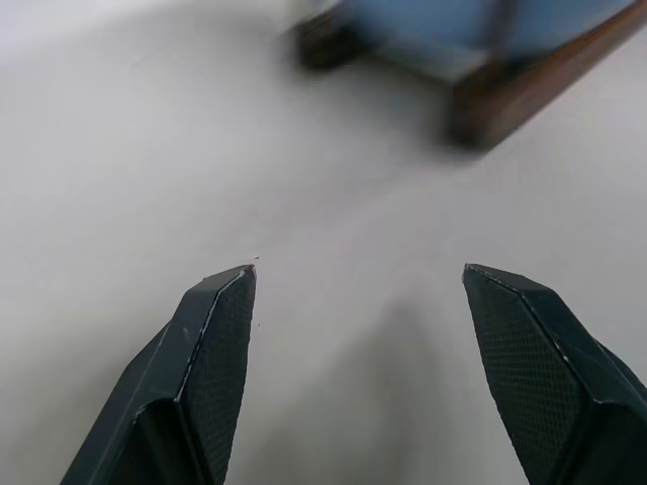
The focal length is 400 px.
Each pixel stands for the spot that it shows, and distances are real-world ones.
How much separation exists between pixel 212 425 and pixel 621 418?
0.063m

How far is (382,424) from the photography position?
0.351ft

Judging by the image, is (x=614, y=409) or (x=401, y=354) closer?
(x=614, y=409)

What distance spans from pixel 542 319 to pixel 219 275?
0.218ft

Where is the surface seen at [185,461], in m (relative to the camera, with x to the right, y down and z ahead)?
(-0.022, 0.034, 0.062)

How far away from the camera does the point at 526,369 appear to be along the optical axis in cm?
7.3

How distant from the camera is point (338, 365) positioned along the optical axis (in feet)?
0.388

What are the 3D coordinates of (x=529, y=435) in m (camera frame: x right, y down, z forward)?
(0.037, 0.035, 0.073)

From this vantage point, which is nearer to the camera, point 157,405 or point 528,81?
point 157,405

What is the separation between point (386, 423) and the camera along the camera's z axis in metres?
0.107

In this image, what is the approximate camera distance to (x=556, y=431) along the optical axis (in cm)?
6.4

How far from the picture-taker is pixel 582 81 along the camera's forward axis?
220 mm

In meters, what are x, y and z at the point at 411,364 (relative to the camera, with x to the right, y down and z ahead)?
(0.025, 0.035, 0.117)

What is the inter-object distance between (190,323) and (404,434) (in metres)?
0.067

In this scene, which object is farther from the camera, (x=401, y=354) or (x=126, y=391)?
(x=401, y=354)

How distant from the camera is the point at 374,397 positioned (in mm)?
112

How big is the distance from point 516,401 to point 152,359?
67 mm

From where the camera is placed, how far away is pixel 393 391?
0.112 metres

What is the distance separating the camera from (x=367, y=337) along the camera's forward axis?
12.3 centimetres

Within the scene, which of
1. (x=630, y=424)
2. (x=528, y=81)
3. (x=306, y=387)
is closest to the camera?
(x=630, y=424)

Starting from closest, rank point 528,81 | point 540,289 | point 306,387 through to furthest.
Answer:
point 540,289, point 306,387, point 528,81

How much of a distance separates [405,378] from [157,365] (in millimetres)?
74
